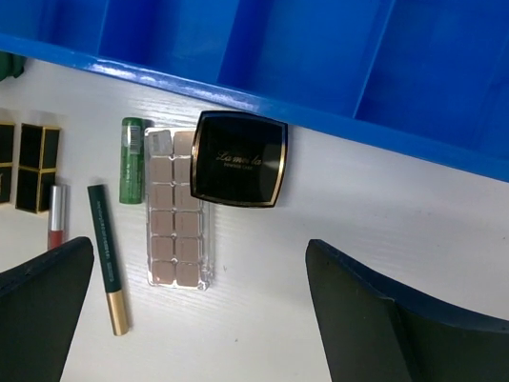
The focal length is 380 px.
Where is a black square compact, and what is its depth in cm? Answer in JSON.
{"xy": [238, 152], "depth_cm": 26.2}
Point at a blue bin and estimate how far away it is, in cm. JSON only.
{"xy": [387, 60], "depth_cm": 25.1}
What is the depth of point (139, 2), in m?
0.26
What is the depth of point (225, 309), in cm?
30.7
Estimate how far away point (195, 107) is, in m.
0.29
